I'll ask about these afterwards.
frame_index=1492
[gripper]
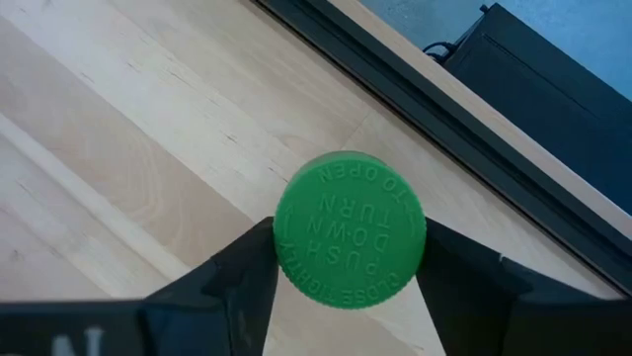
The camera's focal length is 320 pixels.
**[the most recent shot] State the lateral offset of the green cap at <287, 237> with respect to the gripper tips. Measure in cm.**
Left 1.9 centimeters

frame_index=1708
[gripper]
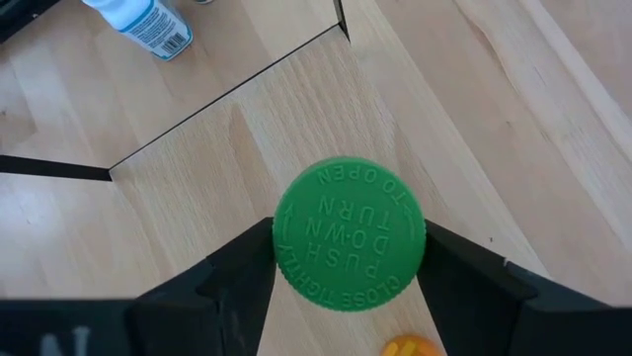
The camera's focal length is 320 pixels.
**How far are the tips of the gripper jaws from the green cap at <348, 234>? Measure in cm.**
2.0 centimeters

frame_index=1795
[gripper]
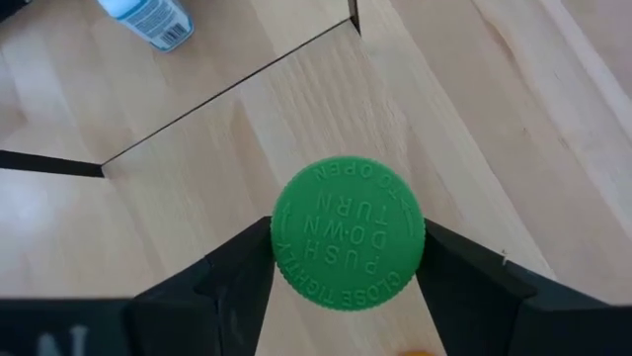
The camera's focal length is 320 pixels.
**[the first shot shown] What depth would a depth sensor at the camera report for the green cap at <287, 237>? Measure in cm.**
9.2 centimeters

